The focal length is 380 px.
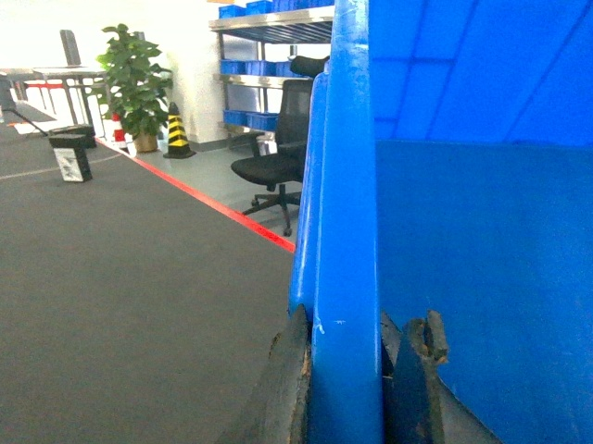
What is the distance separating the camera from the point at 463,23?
8.96 inches

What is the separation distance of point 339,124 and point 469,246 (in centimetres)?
19.6

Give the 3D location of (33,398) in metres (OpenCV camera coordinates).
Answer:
(-0.307, 0.191, 0.424)

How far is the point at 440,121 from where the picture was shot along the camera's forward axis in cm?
29.6

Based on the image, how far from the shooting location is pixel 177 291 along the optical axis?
61.8cm

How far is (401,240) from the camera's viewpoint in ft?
0.875

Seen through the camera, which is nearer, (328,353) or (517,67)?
(328,353)

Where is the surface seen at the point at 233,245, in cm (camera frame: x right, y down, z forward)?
(-14.5, 3.1, 76.7)

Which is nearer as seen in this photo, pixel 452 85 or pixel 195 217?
pixel 452 85

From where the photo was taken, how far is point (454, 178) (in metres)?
0.302

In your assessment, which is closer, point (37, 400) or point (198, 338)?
point (37, 400)

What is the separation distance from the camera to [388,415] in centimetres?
8.5

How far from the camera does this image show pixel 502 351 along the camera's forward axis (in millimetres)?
231

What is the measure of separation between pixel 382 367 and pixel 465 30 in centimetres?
22.6

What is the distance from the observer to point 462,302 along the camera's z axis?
24.8cm

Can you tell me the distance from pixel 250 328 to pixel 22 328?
0.324 meters

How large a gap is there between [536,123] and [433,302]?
0.170 metres
